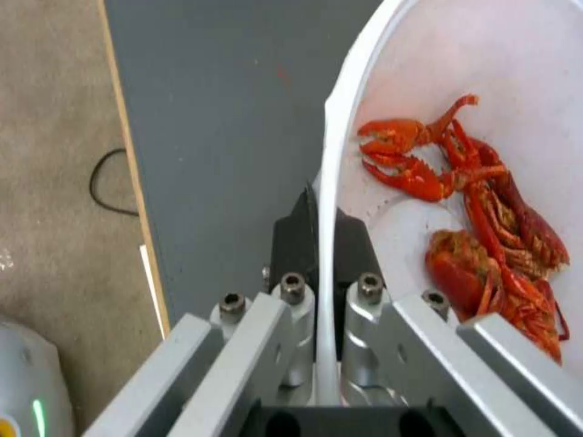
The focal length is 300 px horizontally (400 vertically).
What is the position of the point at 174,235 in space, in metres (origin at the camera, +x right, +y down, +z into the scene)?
(-0.080, 0.009, 0.198)

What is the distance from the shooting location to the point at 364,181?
18.1 cm

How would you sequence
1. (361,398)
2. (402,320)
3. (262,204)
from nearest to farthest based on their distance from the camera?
1. (402,320)
2. (361,398)
3. (262,204)

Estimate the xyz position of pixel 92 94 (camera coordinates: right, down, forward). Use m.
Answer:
(-0.700, -0.323, 1.020)

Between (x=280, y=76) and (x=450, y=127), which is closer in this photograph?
(x=450, y=127)

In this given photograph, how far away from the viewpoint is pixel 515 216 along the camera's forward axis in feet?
0.645

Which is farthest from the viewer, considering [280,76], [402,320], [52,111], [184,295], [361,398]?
[52,111]

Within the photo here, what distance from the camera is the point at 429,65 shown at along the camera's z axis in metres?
0.168

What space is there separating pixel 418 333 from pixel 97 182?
110.9 cm

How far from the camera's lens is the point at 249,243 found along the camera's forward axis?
21.1cm

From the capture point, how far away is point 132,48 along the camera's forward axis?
22.7 cm

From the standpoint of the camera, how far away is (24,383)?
1.865 feet

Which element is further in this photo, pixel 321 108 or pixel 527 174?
pixel 321 108

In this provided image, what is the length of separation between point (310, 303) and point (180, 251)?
5.27 inches

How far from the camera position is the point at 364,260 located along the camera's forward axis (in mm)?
102

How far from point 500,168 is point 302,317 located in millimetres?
180

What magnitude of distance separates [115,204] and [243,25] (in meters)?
0.873

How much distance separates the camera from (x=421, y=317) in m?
0.073

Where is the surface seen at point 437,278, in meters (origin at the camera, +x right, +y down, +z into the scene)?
(0.091, 0.028, 0.184)

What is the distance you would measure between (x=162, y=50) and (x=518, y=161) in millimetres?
270

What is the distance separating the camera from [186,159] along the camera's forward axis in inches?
8.45

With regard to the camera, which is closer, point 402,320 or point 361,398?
point 402,320

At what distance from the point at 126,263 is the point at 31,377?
354 millimetres
